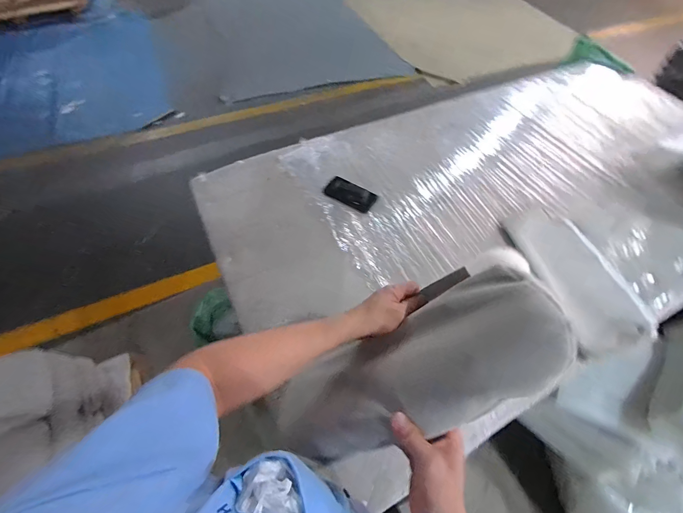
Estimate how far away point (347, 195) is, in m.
0.999
